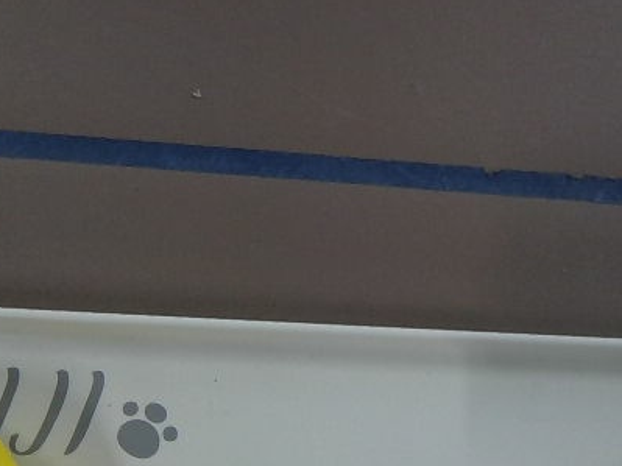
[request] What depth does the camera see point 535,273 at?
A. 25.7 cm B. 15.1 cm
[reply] A
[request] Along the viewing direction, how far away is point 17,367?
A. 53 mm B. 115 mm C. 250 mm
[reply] C
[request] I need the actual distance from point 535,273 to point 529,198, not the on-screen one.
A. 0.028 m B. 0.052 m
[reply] A
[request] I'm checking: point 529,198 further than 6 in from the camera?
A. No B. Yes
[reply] B
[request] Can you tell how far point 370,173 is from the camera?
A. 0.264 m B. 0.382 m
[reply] A
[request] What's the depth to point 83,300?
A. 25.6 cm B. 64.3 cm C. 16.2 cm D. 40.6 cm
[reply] A
